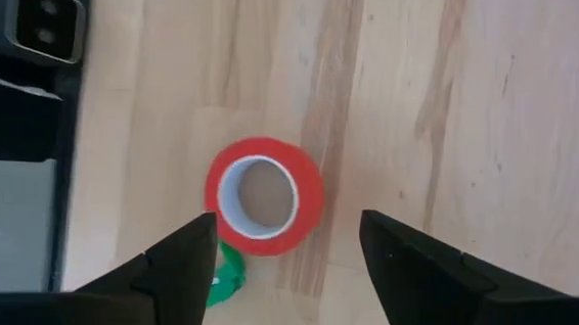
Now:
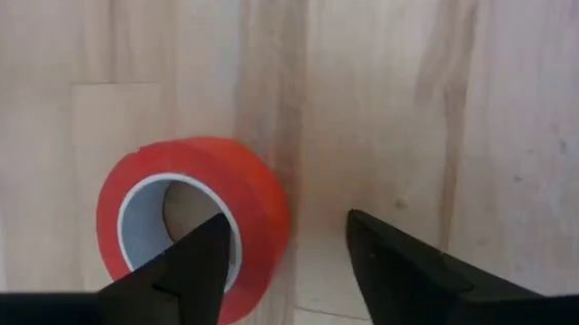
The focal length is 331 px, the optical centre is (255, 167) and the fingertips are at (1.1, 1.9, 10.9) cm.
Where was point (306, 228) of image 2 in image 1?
[340, 210]
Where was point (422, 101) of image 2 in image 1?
[418, 137]
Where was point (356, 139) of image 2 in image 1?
[377, 155]
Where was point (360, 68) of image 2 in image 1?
[382, 112]
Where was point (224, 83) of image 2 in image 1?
[298, 114]
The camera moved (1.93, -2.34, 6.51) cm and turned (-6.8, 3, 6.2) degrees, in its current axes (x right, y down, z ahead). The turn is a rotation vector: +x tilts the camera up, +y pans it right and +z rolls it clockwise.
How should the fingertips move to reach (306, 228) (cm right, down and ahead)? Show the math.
Match in image 1: (340, 210)
Lens distortion: small
Corrected for the turn = (340, 210) rotated by (6.8, -3, -6.2) degrees = (323, 162)
Parallax in y = 162 - 228 = -66 px
Pixels from centre = 162 - 167 = -5 px
Depth = (focal length * move down - pixels from centre * move ahead) / parallax = (331 * (-2.34) - (-5) * 6.51) / (-66) = (-774.54 - (-32.55)) / (-66) = -741.99 / (-66) = 11.2 cm
Right of the camera = (x - centre x) * depth / focal length = (306 - 255) * 11.2 / 331 = 1.7 cm
Down from the camera = (y - centre y) * depth / focal length = (228 - 167) * 11.2 / 331 = 2.1 cm
Offset = (right, down, depth) - fingertips = (1.7, 2.1, 11.2) - (1.1, 1.9, 10.9) = (0.6, 0.2, 0.3) cm
Between the fingers? yes
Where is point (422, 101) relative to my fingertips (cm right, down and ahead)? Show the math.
Match in image 1: (418, 137)
Lens distortion: small
Corrected for the turn = (418, 137) rotated by (6.8, -3, -6.2) degrees = (394, 81)
Parallax in x = 394 - 422 = -28 px
Pixels from centre = 394 - 255 = 139 px
Depth = (focal length * move right - pixels from centre * move ahead) / parallax = (331 * 1.93 - 139 * 6.51) / (-28) = (638.83 - 904.89) / (-28) = -266.06 / (-28) = 9.5 cm
Right of the camera = (x - centre x) * depth / focal length = (422 - 255) * 9.5 / 331 = 4.8 cm
Down from the camera = (y - centre y) * depth / focal length = (101 - 167) * 9.5 / 331 = -1.9 cm
Offset = (right, down, depth) - fingertips = (4.8, -1.9, 9.5) - (1.1, 1.9, 10.9) = (3.7, -3.8, -1.4) cm
Between the fingers? no
